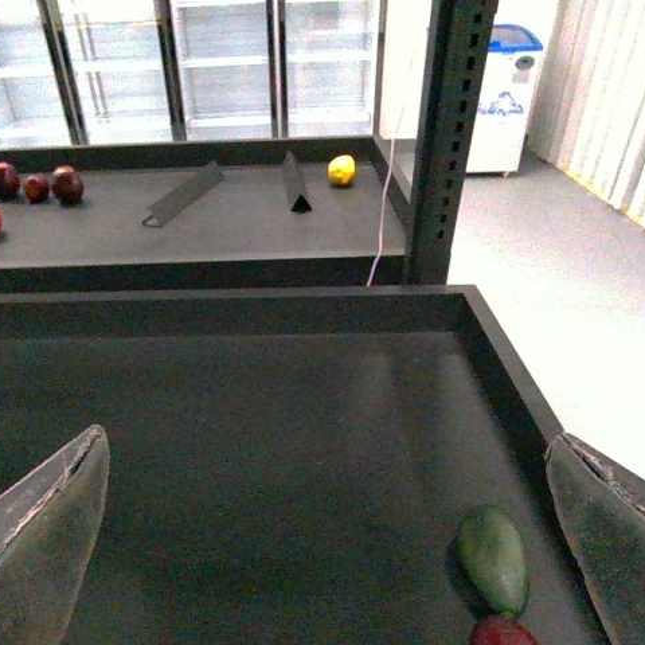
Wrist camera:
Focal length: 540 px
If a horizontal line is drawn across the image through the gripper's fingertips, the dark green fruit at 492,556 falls below it.
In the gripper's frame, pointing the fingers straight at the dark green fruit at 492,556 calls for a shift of 17.2 centimetres right and 33.1 centimetres down.
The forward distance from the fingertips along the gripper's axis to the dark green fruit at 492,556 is 22.4 centimetres.
